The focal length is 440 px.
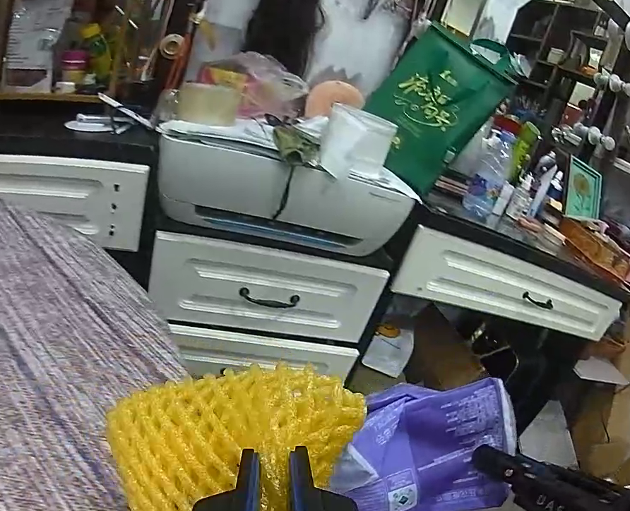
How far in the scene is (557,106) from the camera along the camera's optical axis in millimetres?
1945

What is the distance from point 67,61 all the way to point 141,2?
19.3 centimetres

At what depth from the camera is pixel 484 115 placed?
2.483ft

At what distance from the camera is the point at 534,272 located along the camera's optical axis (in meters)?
0.89

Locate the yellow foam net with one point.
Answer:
[232,442]

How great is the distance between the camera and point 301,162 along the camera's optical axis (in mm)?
604

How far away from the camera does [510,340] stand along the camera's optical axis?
4.048 ft

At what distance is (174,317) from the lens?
74.4cm

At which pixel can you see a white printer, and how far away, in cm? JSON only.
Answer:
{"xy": [282, 195], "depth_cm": 64.3}

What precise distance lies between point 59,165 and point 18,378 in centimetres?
45.8

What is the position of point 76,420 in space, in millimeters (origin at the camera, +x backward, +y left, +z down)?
(-205, 135, 88)

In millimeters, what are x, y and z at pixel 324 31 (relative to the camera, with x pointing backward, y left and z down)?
(-929, -33, -536)

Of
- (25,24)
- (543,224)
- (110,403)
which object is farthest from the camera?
(543,224)

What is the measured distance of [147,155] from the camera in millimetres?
613

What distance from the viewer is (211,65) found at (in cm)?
77.0

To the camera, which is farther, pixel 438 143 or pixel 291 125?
pixel 438 143

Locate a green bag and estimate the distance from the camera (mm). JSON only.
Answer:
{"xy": [437, 111], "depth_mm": 761}

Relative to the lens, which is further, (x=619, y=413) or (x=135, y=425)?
(x=619, y=413)

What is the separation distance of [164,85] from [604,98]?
130.9cm

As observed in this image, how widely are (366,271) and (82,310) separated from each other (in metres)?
0.56
